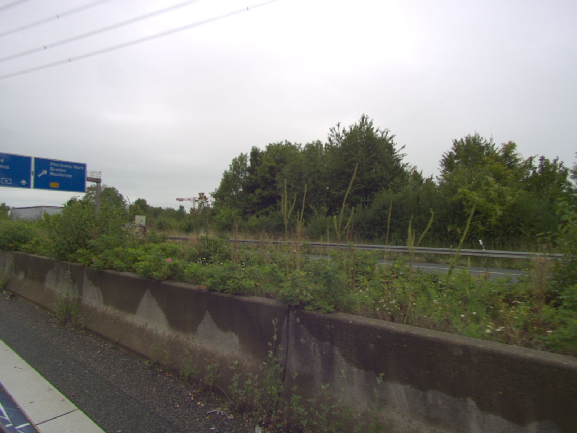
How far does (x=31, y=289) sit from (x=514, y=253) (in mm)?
19035

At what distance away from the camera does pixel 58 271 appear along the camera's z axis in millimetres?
6017

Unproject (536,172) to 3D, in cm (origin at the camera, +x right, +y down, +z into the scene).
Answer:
(1695, -295, 2504)

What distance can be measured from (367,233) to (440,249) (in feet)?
20.5

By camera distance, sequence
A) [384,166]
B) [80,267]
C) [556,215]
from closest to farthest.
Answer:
[80,267]
[556,215]
[384,166]

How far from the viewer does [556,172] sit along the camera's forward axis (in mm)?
24034

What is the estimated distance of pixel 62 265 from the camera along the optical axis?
19.2 ft

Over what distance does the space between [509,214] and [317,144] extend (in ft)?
111

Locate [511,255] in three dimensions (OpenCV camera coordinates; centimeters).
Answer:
(1069, 180, 1756)

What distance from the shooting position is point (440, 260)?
19.4 metres

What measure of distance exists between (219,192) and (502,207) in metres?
40.4

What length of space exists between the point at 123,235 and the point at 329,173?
28038mm

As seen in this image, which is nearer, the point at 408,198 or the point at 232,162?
the point at 408,198

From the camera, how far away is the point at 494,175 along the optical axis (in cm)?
2236

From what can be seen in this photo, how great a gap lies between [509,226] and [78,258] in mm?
21617

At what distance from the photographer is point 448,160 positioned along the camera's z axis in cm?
3054

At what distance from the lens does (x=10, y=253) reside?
803 cm

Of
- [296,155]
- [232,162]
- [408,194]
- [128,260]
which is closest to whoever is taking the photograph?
[128,260]

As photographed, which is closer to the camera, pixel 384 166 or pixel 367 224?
pixel 367 224

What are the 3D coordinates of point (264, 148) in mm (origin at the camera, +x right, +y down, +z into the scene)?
(-3125, -8614, 46593)

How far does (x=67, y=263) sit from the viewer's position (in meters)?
5.70

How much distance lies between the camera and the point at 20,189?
46.5 metres

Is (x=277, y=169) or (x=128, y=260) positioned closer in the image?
(x=128, y=260)
